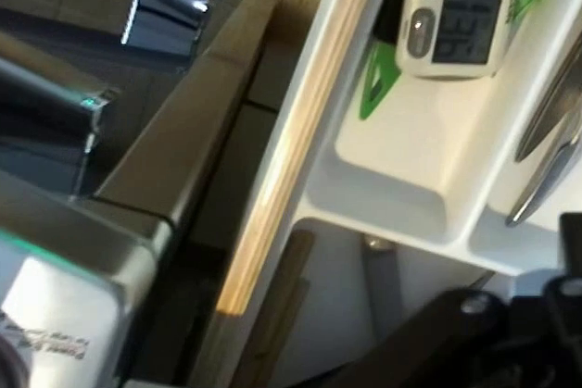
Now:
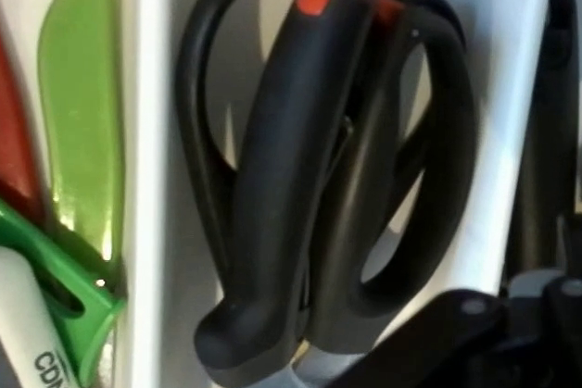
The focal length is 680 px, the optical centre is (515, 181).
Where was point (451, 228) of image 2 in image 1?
out of view
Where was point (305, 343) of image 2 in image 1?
out of view
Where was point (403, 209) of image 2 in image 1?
out of view
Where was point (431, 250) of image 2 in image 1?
out of view
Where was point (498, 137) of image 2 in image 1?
out of view
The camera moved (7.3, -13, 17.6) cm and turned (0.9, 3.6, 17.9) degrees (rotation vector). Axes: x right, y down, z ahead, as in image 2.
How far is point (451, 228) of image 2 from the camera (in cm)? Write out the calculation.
Same point in image 1: out of view, so can't triangulate
Estimated depth: about 21.5 cm
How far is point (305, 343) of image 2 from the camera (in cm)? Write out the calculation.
Same point in image 1: out of view, so can't triangulate
Estimated depth: about 20.2 cm
